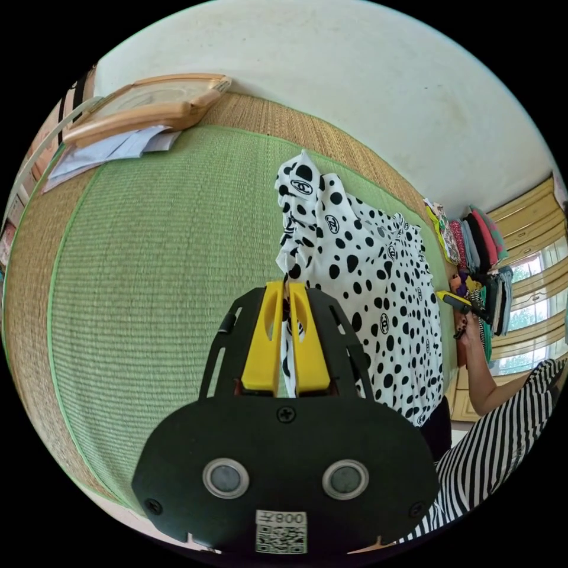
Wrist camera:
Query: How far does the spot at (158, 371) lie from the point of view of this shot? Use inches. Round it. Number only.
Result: 6
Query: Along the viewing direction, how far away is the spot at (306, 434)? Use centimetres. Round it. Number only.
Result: 4
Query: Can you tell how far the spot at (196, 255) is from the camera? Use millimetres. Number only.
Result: 210
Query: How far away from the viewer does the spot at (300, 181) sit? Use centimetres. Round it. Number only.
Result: 28
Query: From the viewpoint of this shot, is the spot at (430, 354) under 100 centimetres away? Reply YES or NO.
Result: YES
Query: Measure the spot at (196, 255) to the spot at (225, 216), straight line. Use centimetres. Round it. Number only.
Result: 8
